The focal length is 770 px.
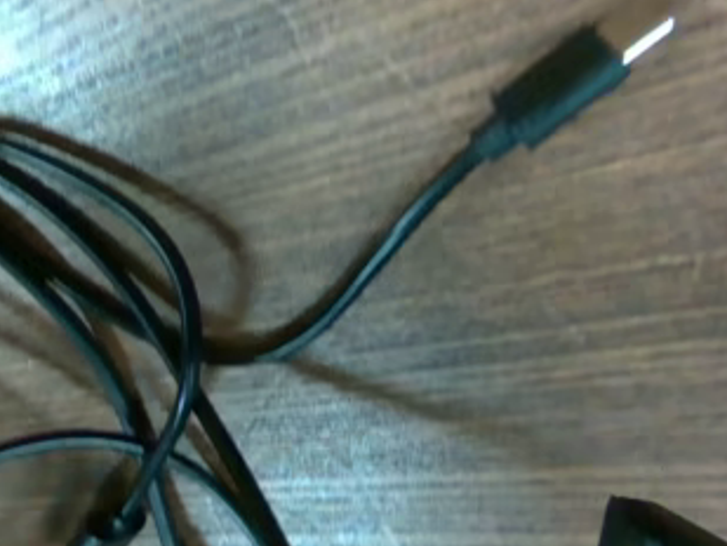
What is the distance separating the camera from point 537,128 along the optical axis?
0.113 meters

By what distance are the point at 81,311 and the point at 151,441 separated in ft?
0.100

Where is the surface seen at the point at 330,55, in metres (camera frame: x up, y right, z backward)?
(0.034, -0.005, -0.119)

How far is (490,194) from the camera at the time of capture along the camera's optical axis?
0.395 feet

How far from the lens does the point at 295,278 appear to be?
0.134m

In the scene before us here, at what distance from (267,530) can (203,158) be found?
77 mm

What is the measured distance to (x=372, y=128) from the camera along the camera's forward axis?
121 mm

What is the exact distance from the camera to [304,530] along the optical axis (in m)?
0.153

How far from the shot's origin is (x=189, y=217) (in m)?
0.136

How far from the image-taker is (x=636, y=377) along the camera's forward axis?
124 mm

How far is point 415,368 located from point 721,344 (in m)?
0.045

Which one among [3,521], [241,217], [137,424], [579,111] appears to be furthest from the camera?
[3,521]

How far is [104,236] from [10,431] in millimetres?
60

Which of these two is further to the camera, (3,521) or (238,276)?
(3,521)

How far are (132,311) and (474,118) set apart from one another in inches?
2.93

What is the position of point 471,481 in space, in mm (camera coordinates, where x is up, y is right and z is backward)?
(-36, 18, -138)

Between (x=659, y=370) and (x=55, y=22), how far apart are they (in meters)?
0.116

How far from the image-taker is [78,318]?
150 millimetres

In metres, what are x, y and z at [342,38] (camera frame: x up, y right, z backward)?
(0.036, -0.004, -0.118)

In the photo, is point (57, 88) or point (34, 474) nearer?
point (57, 88)

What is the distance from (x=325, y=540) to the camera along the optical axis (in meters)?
0.152

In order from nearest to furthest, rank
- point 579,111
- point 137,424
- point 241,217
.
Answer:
point 579,111 → point 241,217 → point 137,424

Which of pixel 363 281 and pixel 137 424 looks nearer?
pixel 363 281
